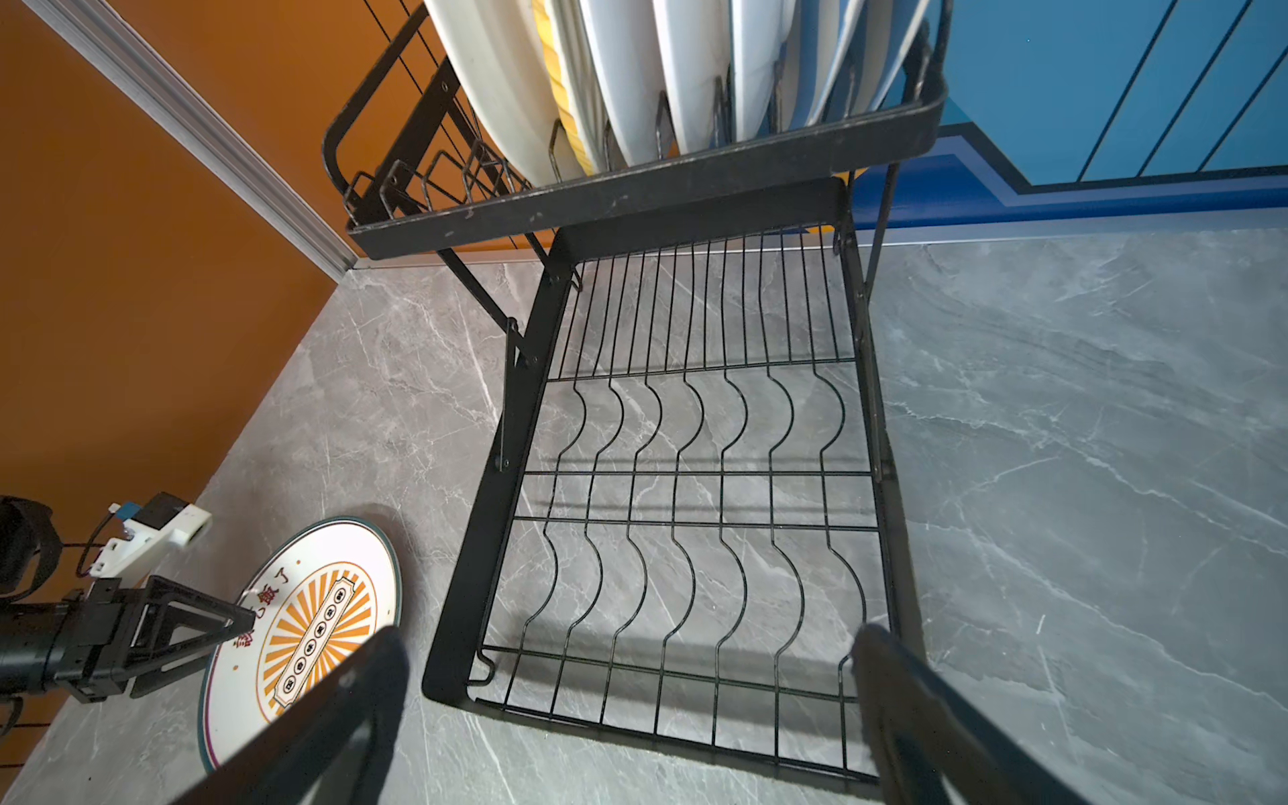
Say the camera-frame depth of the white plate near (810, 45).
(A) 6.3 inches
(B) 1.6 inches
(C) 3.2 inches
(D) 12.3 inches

A

